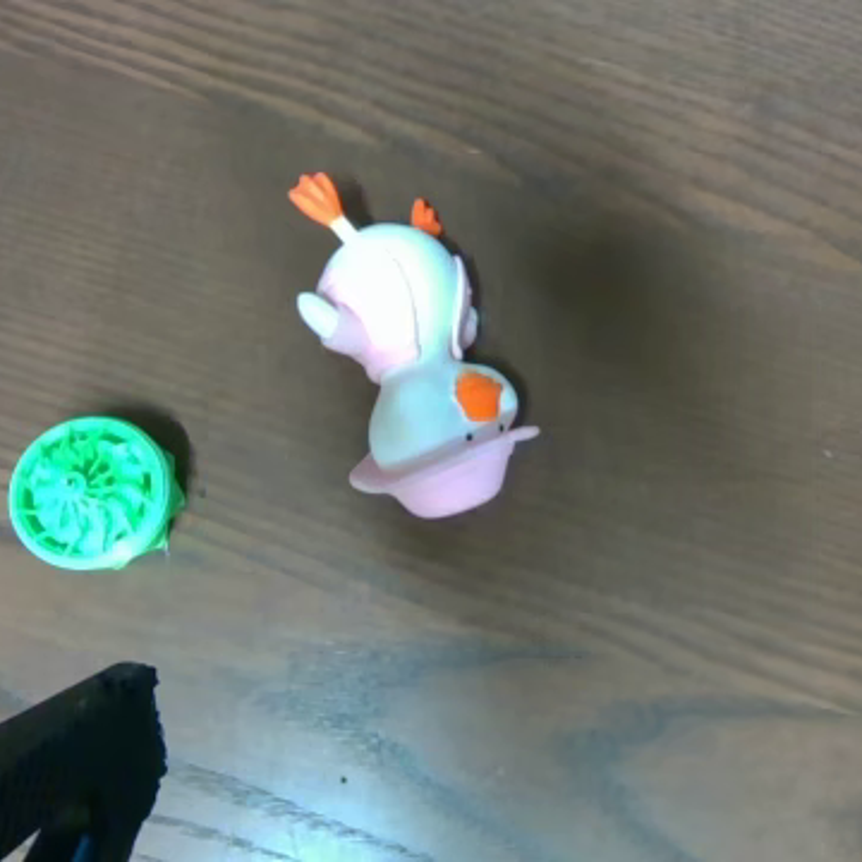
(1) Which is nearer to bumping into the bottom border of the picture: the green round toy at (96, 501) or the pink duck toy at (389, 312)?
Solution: the green round toy
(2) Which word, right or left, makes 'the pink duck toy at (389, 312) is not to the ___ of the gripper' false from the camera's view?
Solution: left
